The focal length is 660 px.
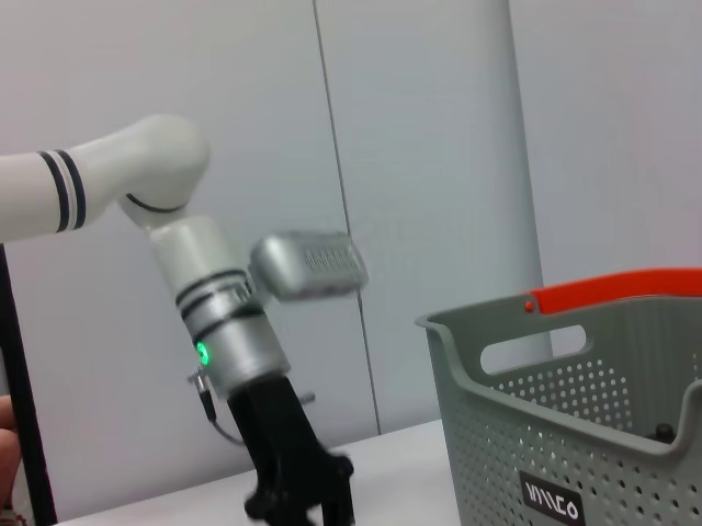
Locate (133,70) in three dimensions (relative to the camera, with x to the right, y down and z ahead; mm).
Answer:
(-251, -218, 748)

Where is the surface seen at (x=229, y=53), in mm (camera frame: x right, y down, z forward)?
(-150, -248, 781)

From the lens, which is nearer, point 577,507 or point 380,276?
point 577,507

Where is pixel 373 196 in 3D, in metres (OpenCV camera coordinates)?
(0.020, -0.089, 0.855)

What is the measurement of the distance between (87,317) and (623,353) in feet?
1.852

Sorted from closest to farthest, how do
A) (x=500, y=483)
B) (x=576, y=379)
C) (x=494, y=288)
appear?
(x=500, y=483) → (x=576, y=379) → (x=494, y=288)

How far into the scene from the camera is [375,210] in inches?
33.78

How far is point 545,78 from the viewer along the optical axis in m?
0.836

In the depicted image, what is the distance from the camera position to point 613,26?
28.66 inches

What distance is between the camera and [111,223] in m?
0.754

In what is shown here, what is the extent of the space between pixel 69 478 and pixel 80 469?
1.4 cm

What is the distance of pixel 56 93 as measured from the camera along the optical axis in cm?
72.6

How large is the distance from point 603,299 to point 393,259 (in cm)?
32.1

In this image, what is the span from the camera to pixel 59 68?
72.5 cm

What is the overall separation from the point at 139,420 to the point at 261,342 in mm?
371

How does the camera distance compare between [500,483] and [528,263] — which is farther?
[528,263]

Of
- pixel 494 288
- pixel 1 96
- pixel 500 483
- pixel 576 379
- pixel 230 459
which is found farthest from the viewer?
pixel 494 288

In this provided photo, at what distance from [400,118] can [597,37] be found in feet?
0.810

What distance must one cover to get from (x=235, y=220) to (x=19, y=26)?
0.304 m

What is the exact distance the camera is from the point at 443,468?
0.715 meters

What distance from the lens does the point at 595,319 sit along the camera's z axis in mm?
602

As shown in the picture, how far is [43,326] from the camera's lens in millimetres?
738

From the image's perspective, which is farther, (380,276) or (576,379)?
(380,276)
